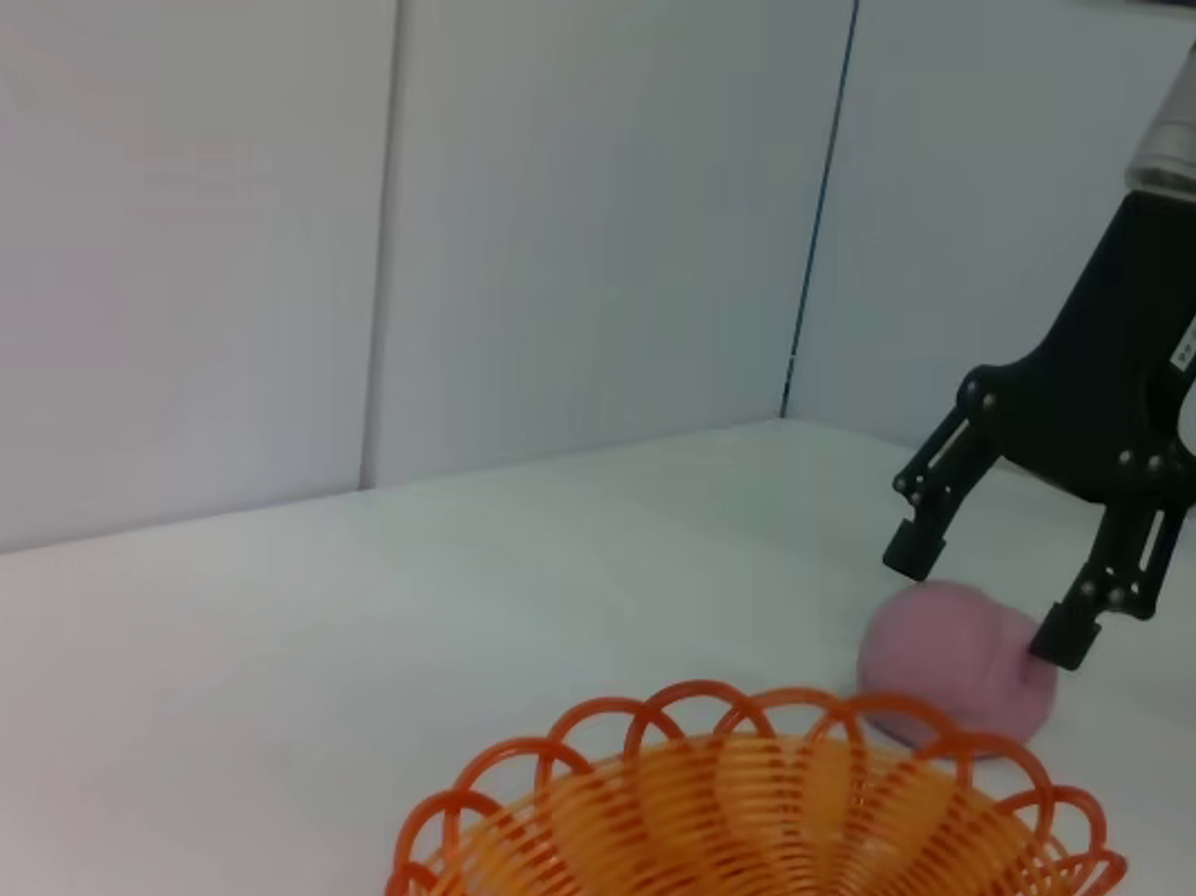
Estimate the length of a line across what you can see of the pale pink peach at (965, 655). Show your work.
True span ≈ 6.4 cm
Endpoints: (871, 623), (1055, 687)
Apparent span = √((1055 − 871)² + (687 − 623)²) = 195 px
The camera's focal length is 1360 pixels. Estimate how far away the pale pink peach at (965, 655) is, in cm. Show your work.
Distance from the camera = focal length × true span / apparent span = 1360 × 6.4 / 195 = 44.6 cm
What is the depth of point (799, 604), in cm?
58.0
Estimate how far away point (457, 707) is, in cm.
43.2
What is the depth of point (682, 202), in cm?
76.9
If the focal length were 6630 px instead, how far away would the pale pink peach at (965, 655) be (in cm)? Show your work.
Distance from the camera = focal length × true span / apparent span = 6630 × 6.4 / 195 = 217.6 cm
